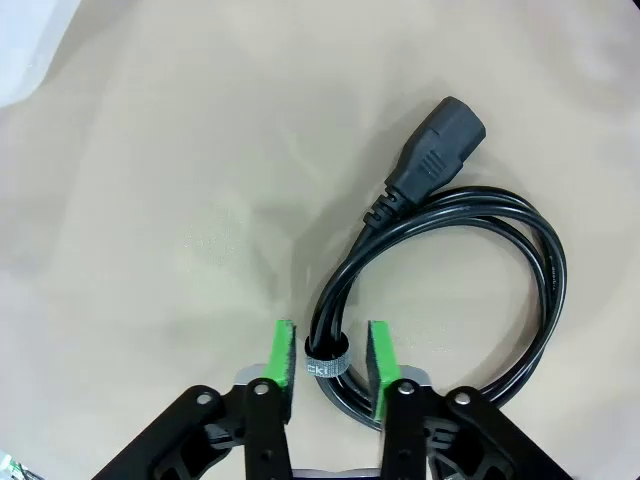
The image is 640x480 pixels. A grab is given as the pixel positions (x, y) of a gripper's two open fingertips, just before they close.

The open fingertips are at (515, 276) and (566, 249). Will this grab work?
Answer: Yes

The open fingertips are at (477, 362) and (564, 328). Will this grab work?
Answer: No

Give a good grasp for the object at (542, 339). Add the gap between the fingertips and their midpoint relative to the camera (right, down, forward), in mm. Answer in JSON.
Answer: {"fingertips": [[490, 282], [583, 246]], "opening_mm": 60, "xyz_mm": [112, 9, 161]}

